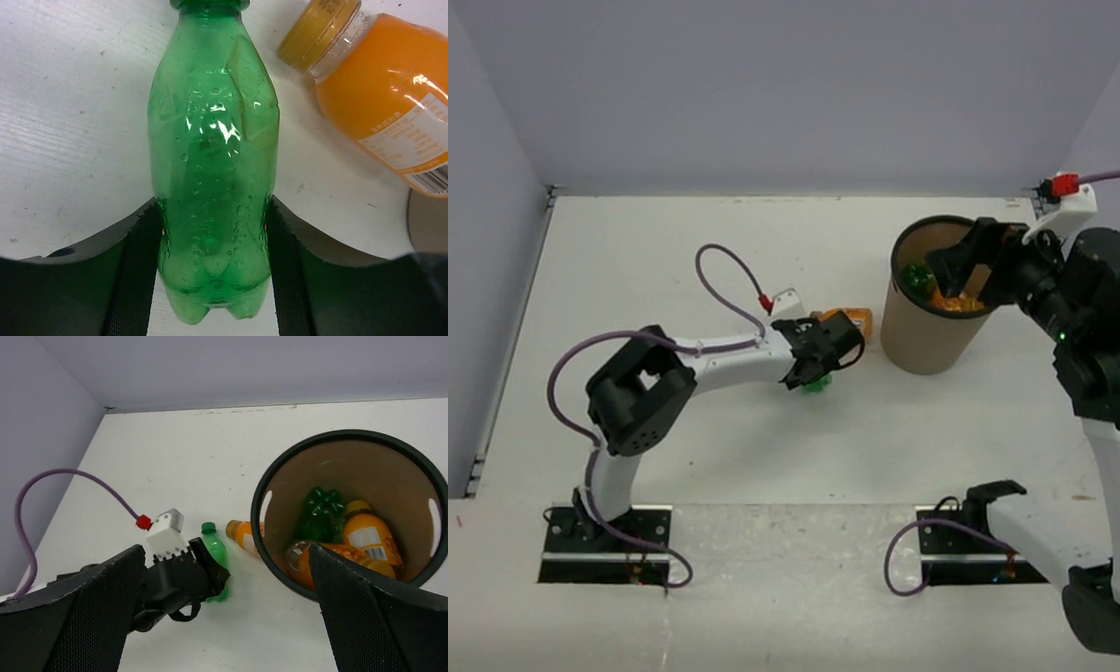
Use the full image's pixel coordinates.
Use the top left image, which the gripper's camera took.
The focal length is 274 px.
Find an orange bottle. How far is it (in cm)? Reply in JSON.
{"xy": [392, 105], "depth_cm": 11.6}
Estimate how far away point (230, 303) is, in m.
0.125
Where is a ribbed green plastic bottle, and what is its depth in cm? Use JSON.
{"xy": [213, 161], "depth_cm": 10.5}
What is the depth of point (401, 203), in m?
0.201
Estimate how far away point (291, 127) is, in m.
0.165
